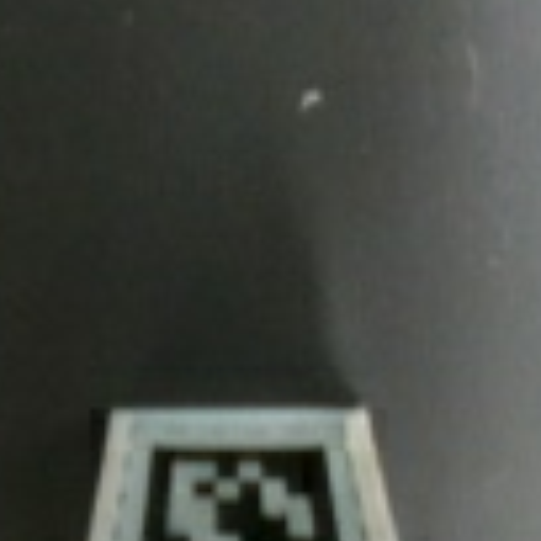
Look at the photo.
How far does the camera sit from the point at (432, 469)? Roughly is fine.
0.10 m.

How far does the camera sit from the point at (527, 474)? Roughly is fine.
0.11 m.

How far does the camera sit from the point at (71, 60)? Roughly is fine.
0.09 m.

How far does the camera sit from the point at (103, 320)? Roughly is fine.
0.10 m.

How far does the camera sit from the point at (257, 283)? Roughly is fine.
0.10 m.

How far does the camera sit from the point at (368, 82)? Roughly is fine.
0.10 m.

